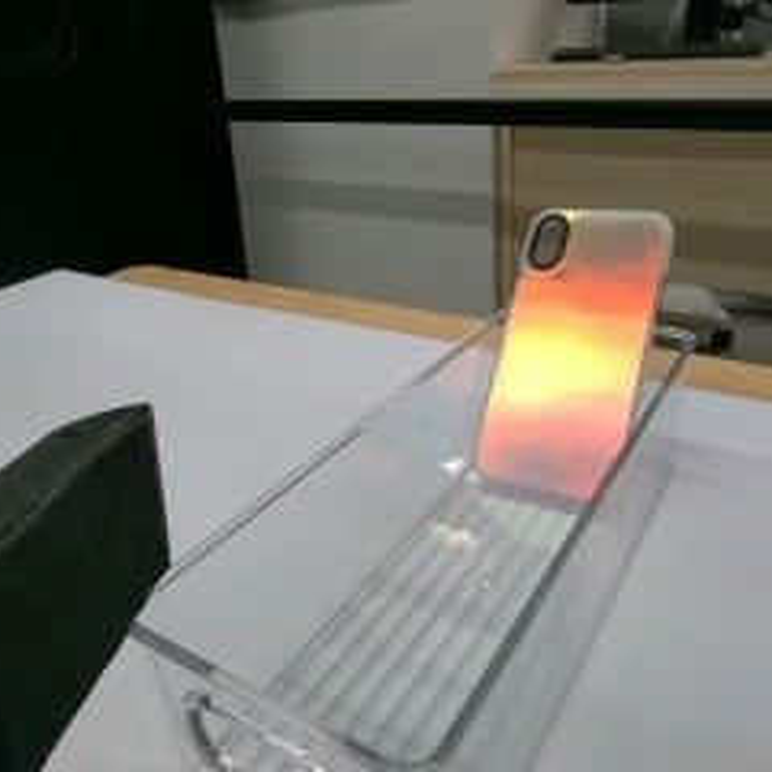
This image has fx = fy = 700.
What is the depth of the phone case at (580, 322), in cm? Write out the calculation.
True size ≈ 14.3 cm
Opposite edges: (541, 489), (607, 210)
Size in the image = √((607 - 541)² + (489 - 210)²) = 287 px
Depth = focal length × true size / size in the image = 700 × 14.3 / 287 = 34.9 cm
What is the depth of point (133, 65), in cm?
147.3
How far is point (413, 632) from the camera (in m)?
0.27
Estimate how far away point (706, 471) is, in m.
0.35
